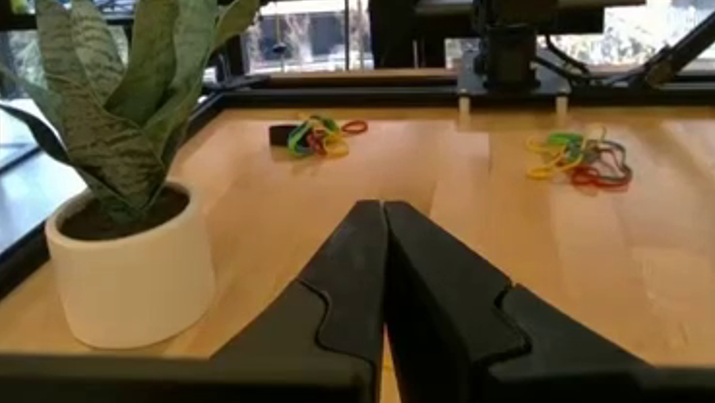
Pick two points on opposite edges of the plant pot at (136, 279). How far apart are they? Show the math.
Actual size ~ 9.2 cm
Edge pixels: (59, 282), (207, 245)
Size in the image = sqrt((207 - 59)**2 + (282 - 245)**2) = 153 px
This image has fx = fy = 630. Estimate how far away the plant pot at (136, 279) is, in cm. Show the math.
Distance from the camera = focal length * actual size / size in the image = 630 * 9.2 / 153 = 37.9 cm
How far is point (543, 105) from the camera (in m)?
0.72
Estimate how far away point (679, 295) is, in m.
0.38
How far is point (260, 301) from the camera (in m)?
0.42
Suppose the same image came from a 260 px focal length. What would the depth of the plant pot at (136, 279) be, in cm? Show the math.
Distance from the camera = focal length * actual size / size in the image = 260 * 9.2 / 153 = 15.6 cm
